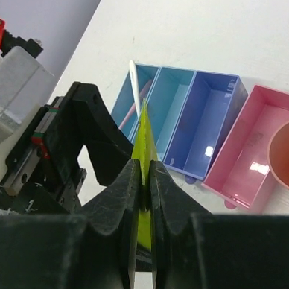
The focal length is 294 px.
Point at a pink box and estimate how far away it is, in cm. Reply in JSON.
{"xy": [254, 143], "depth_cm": 46.4}
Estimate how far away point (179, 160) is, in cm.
50.2
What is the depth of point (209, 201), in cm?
47.9
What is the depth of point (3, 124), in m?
0.14
